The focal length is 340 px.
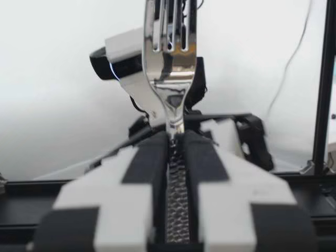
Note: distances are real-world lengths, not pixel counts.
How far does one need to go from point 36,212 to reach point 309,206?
52.7 cm

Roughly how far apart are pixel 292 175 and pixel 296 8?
1.151 feet

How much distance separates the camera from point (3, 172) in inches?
31.09

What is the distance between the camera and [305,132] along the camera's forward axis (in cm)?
76.1

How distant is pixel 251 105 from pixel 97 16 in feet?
1.27

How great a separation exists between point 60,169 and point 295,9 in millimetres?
632

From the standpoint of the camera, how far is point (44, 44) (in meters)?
0.70

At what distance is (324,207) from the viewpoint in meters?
0.62

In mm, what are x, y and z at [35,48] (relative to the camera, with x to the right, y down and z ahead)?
(-303, -161, 706)

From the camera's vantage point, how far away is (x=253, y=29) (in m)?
0.70

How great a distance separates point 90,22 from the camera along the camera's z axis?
696 millimetres

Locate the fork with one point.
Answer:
(170, 58)

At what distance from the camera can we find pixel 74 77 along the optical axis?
734 millimetres

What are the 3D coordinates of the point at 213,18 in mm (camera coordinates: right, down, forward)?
(72, -219, 695)

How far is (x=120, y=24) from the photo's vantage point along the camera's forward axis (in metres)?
0.70
